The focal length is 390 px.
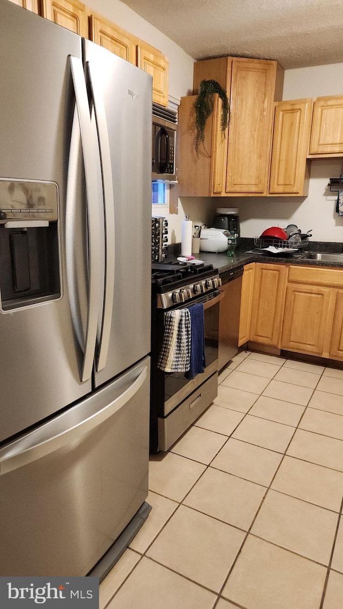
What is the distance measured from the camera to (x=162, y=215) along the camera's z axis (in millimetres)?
3225

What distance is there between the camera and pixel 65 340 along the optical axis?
1.14 meters

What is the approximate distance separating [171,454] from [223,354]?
105 centimetres

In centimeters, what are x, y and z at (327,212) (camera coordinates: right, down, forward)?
(148, -87, 369)

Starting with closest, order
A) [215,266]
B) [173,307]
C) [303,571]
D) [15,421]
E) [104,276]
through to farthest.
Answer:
[15,421]
[104,276]
[303,571]
[173,307]
[215,266]

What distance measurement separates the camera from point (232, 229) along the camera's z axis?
3.82 metres

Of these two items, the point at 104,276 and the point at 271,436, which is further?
the point at 271,436

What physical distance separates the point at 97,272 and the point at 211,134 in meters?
2.48

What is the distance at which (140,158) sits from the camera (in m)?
1.38

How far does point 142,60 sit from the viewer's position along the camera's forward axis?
6.61ft

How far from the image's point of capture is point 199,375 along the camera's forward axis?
2.42m

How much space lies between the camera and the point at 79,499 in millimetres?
1275

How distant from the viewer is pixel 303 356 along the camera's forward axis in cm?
356

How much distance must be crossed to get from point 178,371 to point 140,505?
0.64 metres

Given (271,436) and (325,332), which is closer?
(271,436)

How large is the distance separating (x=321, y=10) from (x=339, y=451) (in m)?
2.70

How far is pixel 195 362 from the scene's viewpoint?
2148mm

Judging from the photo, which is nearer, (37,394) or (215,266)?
(37,394)

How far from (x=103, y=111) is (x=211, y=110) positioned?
2.36 m

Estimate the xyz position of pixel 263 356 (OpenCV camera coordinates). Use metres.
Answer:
(0.86, 0.49, 3.66)

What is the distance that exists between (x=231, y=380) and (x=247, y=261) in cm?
102

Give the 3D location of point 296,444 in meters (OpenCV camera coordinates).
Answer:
(0.74, 0.83, 2.32)

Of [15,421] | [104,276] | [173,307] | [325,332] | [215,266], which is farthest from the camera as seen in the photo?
[325,332]
